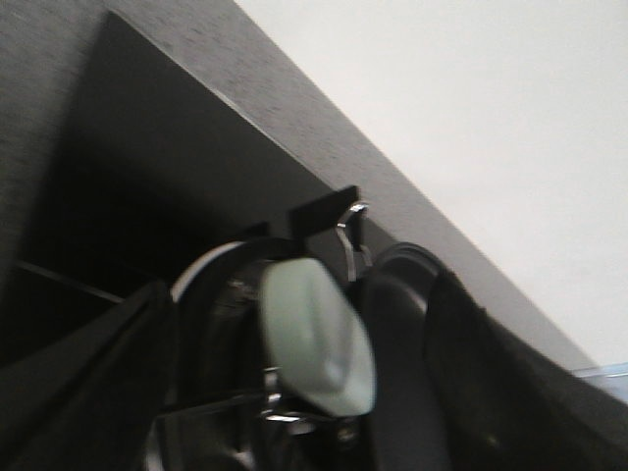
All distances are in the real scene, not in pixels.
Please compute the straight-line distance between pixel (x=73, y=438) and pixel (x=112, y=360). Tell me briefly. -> Straight line: 0.013 metres.
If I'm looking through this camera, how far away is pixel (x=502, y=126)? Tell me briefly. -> Close to 0.453 metres.
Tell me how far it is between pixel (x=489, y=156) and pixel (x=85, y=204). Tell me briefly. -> Somewhere around 0.398 metres.
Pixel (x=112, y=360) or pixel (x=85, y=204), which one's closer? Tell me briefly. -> Pixel (x=112, y=360), by the look of it.
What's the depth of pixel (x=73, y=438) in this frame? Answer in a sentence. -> The depth is 0.066 metres.
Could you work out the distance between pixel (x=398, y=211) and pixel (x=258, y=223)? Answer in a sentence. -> I get 0.229 metres.
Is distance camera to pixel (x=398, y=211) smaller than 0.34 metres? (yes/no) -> no
